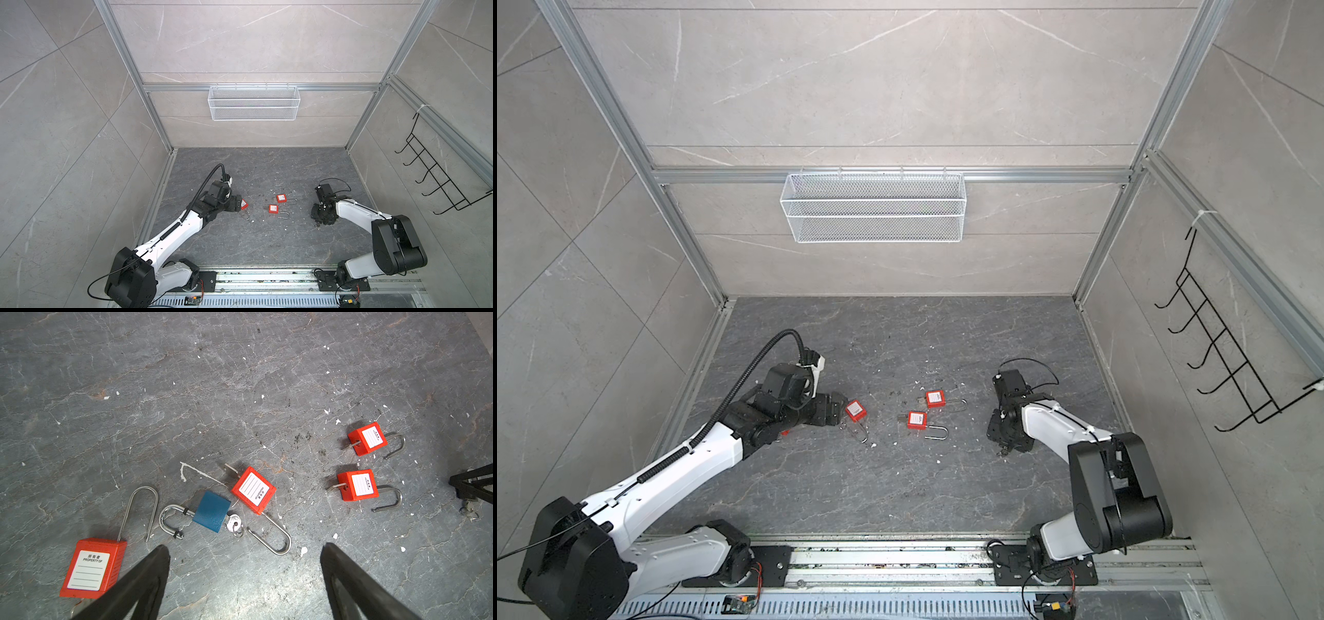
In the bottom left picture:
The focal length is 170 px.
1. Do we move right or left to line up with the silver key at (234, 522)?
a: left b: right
a
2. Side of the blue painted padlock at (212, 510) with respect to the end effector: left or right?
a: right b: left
b
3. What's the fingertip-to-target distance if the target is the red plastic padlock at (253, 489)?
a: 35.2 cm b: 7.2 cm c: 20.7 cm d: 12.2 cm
d
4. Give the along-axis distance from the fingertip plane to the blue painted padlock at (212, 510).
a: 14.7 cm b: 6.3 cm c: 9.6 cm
c
